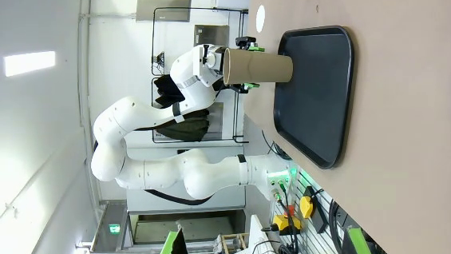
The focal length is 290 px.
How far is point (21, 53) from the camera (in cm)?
189.4
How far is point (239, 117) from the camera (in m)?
4.531
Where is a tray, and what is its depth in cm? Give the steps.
Position in the image: (311, 104)
Endpoints: (307, 156), (318, 27)
Size in pixels = sqrt((318 - 307)**2 + (156 - 27)**2) = 129 px
Actual size ~ 26.5 cm
Distance from the camera = focal length * actual size / size in pixels = 290 * 26.5 / 129 = 59.6 cm
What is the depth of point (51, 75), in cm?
259.1
